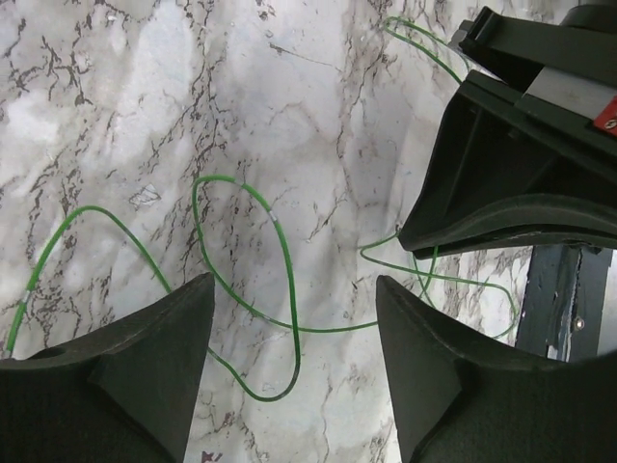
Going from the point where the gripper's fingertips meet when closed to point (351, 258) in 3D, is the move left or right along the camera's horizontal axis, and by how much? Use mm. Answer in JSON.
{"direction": "right", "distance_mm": 29}

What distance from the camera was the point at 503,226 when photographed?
14.1cm

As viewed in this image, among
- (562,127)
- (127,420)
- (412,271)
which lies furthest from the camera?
(412,271)

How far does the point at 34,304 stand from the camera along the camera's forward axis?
0.134 meters

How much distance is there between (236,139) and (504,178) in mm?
115

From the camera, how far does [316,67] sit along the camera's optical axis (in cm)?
20.1

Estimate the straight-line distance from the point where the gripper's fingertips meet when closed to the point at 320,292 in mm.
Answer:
50

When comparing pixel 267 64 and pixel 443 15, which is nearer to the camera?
pixel 267 64

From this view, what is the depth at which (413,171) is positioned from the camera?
236 millimetres

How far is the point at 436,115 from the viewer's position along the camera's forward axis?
0.249 metres

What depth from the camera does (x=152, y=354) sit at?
0.091 m

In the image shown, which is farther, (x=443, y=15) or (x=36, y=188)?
(x=443, y=15)

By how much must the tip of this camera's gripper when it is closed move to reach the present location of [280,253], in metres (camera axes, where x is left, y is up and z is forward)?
(0.009, 0.011, 0.036)

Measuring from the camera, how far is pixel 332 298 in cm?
20.1

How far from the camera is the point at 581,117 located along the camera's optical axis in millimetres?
96

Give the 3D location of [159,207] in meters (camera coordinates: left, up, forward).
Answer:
(0.064, 0.012, 0.157)

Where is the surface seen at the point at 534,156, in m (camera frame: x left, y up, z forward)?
(-0.078, 0.028, 0.131)

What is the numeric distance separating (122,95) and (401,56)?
166 millimetres

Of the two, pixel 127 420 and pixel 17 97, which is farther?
pixel 17 97

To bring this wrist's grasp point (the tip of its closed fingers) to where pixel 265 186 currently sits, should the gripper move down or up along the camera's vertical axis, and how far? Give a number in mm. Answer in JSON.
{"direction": "up", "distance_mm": 43}

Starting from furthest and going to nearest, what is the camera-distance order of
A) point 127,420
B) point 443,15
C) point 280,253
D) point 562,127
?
1. point 443,15
2. point 280,253
3. point 562,127
4. point 127,420

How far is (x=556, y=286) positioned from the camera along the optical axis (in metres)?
0.319

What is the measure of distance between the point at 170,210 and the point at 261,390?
93 millimetres

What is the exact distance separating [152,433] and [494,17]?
165mm

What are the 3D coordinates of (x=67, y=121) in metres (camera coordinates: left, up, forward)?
(0.093, 0.044, 0.141)

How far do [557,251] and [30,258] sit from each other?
36.4 cm
